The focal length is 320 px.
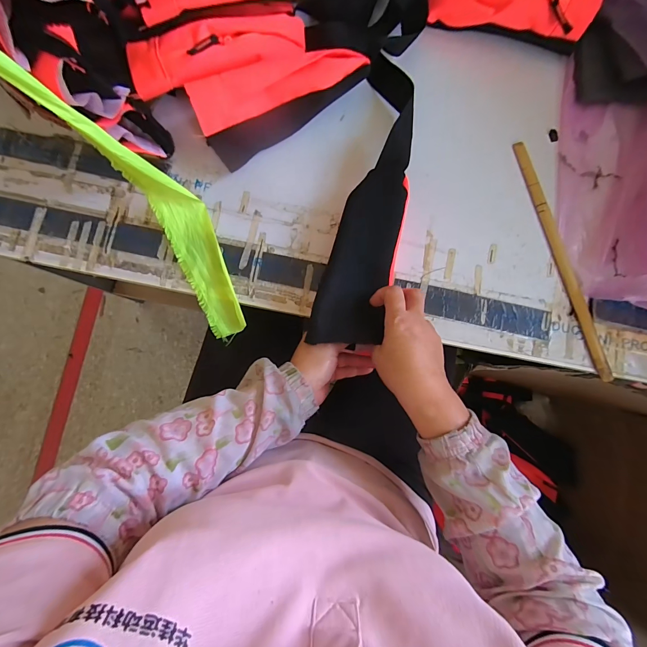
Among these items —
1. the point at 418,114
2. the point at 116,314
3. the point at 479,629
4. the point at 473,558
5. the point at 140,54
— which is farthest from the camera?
the point at 116,314

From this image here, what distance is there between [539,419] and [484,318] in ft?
2.93

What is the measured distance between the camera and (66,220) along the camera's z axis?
16.76 inches

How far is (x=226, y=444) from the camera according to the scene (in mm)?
314

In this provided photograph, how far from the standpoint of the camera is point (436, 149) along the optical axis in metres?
0.46

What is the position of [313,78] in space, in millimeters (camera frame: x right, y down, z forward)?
(-13, -307, 403)

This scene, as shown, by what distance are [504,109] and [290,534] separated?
60.2 cm

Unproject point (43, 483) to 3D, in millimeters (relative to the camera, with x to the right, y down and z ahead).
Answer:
(-222, 127, 255)

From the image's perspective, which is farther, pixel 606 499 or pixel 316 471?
pixel 606 499

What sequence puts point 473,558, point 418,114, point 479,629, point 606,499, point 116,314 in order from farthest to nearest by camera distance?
point 116,314 > point 606,499 > point 418,114 > point 473,558 > point 479,629

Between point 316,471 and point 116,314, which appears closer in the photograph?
point 316,471

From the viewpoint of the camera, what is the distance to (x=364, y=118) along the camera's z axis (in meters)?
0.45

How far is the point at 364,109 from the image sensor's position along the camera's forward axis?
45.3cm

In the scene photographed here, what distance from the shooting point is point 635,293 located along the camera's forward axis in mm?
383

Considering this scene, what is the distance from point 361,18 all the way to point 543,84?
0.914 feet

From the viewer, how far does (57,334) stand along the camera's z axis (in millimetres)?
1132

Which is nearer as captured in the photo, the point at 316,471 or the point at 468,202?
the point at 316,471

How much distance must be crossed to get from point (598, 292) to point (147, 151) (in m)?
0.60

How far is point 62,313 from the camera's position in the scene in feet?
3.72

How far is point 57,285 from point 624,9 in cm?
152.2

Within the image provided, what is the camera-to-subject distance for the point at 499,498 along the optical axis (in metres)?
0.28

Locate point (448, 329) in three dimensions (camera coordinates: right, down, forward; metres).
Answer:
(0.166, 0.009, 0.428)

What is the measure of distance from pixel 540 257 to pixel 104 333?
1.28 metres
